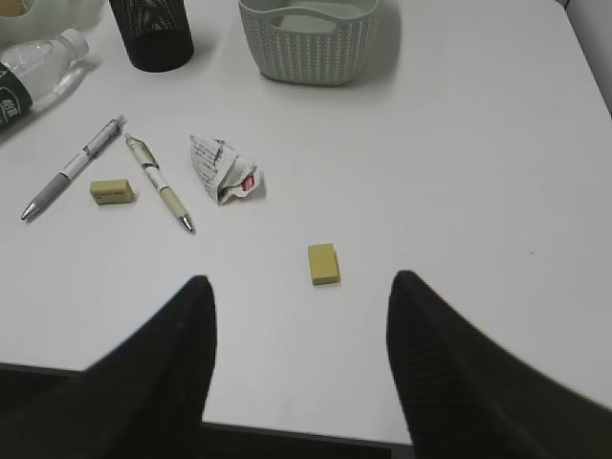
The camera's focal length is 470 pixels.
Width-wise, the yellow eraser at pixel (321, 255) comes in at 2cm.
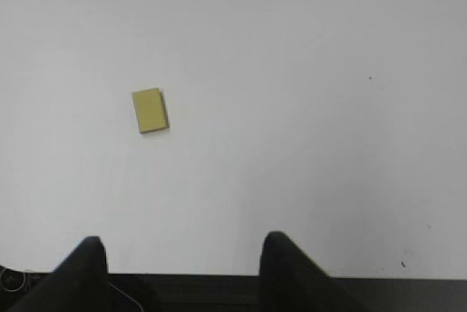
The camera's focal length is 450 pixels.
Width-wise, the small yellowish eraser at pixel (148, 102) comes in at 2cm.
